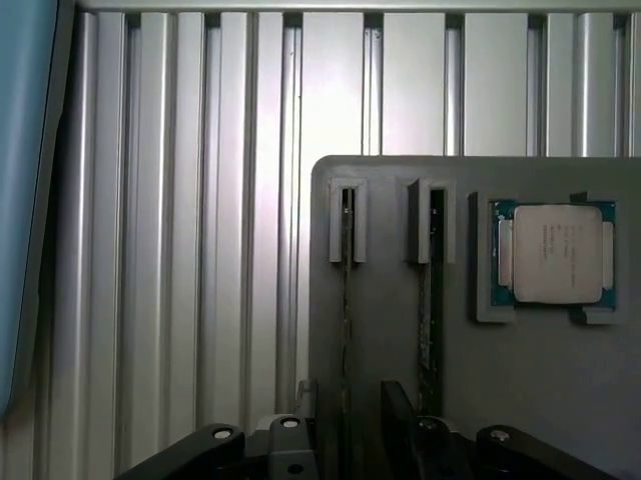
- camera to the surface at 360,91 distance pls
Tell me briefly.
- 19.3cm from the camera.
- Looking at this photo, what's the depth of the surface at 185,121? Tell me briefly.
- I'd say 19.6cm.
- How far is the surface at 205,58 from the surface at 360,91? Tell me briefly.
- Roughly 8.0cm in a straight line.
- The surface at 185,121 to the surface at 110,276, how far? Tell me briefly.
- Just about 8.6cm.
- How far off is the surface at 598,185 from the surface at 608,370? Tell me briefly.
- Roughly 8.5cm.
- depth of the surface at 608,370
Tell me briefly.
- Somewhere near 17.8cm.
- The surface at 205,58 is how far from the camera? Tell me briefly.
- 19.8cm from the camera.
